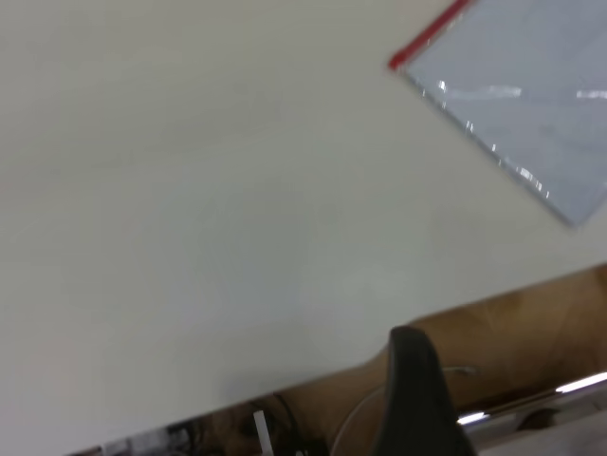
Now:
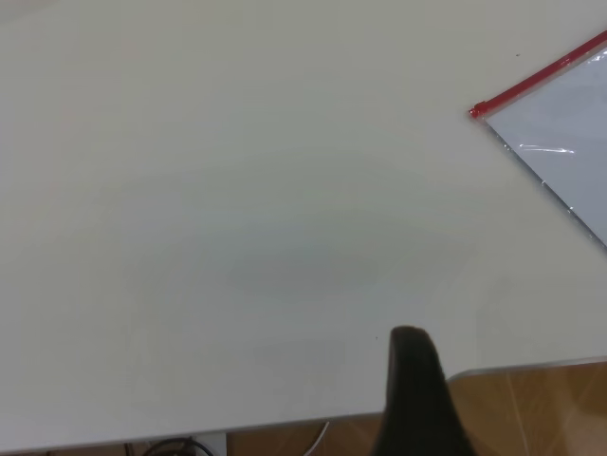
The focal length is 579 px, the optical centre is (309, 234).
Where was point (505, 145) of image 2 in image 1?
[424, 93]
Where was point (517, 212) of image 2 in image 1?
[443, 162]
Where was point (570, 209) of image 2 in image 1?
[492, 150]
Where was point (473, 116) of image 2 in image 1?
[392, 67]
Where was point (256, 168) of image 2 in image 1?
[192, 163]
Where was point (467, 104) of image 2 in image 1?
[384, 55]
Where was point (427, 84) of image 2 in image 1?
[342, 37]
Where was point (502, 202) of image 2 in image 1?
[429, 155]
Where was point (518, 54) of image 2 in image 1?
out of view
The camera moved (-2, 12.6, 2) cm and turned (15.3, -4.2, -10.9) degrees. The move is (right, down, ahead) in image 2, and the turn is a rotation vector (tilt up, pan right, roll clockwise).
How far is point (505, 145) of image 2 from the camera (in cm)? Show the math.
Match in image 1: (424, 93)
Lens distortion: small
With the camera's turn undone = (424, 93) rotated by (-15.3, 4.2, 10.9) degrees = (476, 276)
Parallax in y = 276 - 145 = 131 px
Pixels from centre = 276 - 234 = 42 px
Depth = (focal length * move down - pixels from centre * move ahead) / parallax = (579 * 12.6 - 42 * 2) / 131 = (7295.4 - 84) / 131 = 7211.4 / 131 = 55.0 cm
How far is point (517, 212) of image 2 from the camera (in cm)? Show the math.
Match in image 1: (443, 162)
Lens distortion: small
With the camera's turn undone = (443, 162) rotated by (-15.3, 4.2, 10.9) degrees = (487, 349)
Parallax in y = 349 - 212 = 137 px
Pixels from centre = 349 - 234 = 115 px
Depth = (focal length * move down - pixels from centre * move ahead) / parallax = (579 * 12.6 - 115 * 2) / 137 = (7295.4 - 230) / 137 = 7065.4 / 137 = 51.6 cm
